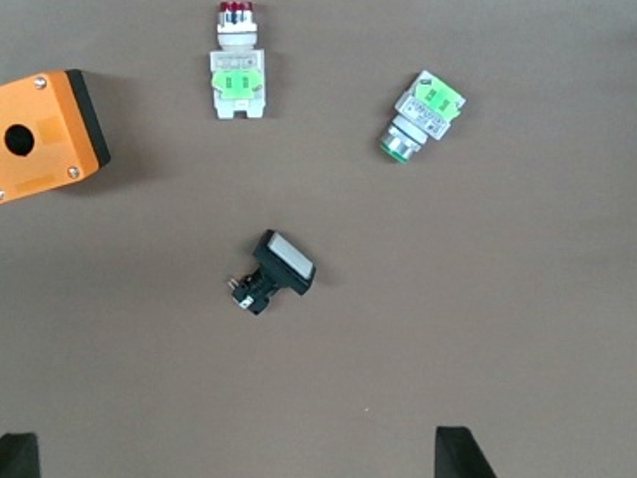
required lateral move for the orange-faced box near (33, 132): left
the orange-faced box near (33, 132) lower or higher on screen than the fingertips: higher
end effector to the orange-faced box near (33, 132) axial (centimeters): 29.8
